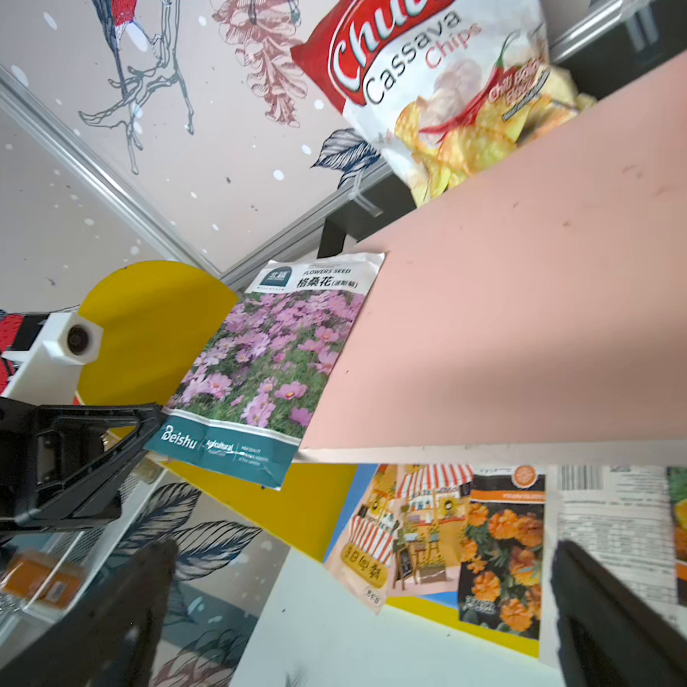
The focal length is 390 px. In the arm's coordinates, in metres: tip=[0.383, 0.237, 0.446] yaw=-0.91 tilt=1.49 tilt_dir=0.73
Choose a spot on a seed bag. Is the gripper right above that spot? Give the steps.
Seed bag: at (264, 368)
Going straight down, the gripper lands at: (421, 609)
Gap right in the image ≈ -0.085 m
Gap up in the image ≈ 0.151 m
Image right, in the arm's axes = (cos(yaw), sin(yaw)) = (cos(-0.91), sin(-0.91)) = (0.614, -0.790)
Image up, in the arm's axes = (-sin(yaw), cos(yaw)) = (0.790, 0.614)
Move = gap right × image right + gap up × image up = -0.085 × (0.614, -0.790) + 0.151 × (0.790, 0.614) = (0.067, 0.160) m
New position = tip + move = (0.383, 0.237) + (0.067, 0.160) = (0.450, 0.397) m
Length of the move = √(0.067² + 0.160²) = 0.173 m
Lined up (within 0.02 m)? 0.173 ≥ 0.02, so no
